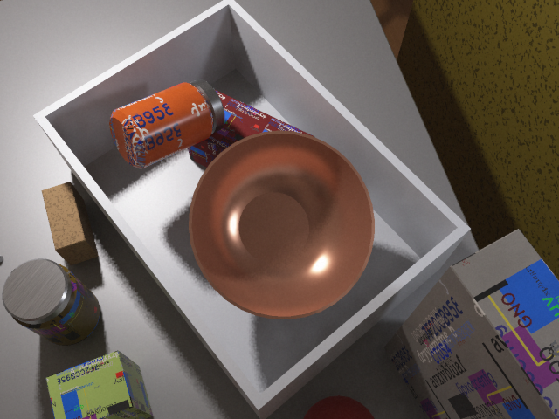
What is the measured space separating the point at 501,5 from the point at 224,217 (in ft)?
1.652

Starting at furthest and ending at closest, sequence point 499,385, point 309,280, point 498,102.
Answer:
point 498,102, point 309,280, point 499,385

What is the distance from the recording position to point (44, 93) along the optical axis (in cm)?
76.7

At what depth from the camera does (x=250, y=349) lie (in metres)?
0.626

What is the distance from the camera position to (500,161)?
0.908m

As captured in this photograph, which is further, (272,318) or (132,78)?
(132,78)

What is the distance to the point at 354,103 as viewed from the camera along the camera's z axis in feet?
2.493

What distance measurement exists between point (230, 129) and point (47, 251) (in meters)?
0.256

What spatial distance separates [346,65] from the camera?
786 mm

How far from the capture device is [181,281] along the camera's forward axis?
0.657 meters

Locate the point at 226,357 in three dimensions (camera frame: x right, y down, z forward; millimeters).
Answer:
(-46, 129, 507)

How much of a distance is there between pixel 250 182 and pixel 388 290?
188 mm

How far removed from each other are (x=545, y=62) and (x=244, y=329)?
1.646 feet

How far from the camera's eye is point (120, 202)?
69.9 cm

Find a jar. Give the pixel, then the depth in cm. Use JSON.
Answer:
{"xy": [51, 302], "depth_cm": 54.2}

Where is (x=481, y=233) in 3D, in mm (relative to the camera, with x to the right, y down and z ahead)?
(361, 43, 1038)

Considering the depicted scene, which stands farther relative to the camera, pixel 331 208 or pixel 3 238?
pixel 3 238

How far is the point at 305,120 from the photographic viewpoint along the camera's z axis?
0.698 metres
